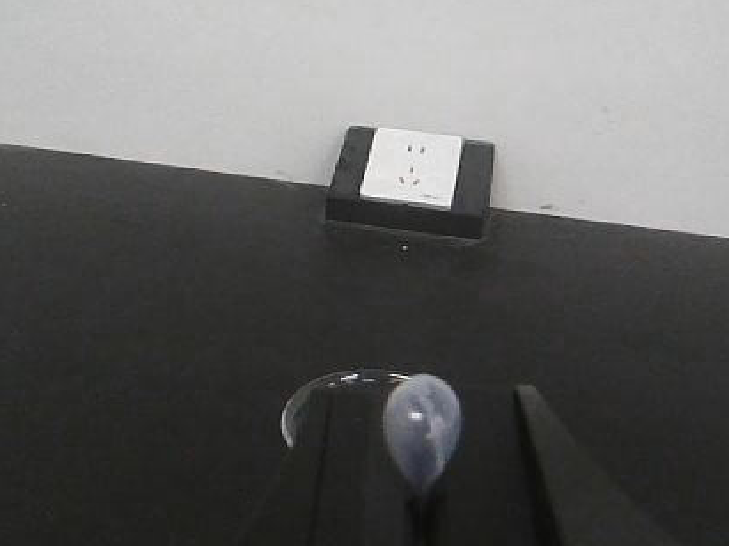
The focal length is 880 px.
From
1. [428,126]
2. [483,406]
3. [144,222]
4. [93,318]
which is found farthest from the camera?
[428,126]

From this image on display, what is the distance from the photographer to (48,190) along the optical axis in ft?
2.693

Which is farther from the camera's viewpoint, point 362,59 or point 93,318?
point 362,59

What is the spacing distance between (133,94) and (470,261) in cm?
38.8

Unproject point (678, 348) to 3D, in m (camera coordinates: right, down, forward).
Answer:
(0.222, 0.054, 0.614)

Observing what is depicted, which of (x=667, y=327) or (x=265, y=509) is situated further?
(x=667, y=327)

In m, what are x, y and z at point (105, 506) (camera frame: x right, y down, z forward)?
(-0.124, 0.112, 0.441)

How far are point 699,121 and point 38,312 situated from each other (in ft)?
1.877

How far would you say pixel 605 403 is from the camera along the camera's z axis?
54.5 centimetres

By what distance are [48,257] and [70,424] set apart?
23.1cm

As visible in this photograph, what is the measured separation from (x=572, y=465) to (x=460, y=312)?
1.809ft

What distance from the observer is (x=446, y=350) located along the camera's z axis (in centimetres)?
59.5

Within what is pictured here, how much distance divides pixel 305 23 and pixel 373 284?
282 mm

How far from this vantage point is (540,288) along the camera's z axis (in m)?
0.692

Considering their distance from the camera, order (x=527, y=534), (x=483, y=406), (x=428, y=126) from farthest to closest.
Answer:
(x=428, y=126), (x=483, y=406), (x=527, y=534)

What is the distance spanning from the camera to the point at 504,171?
32.87 inches

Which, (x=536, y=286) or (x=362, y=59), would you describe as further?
(x=362, y=59)

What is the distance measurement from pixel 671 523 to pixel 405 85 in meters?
0.494

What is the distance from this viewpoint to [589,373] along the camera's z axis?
1.897ft

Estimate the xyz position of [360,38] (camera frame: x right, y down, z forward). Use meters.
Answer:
(-0.004, -0.220, 0.808)

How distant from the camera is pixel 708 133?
2.553 feet

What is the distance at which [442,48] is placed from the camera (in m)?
0.796

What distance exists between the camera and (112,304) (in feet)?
2.072
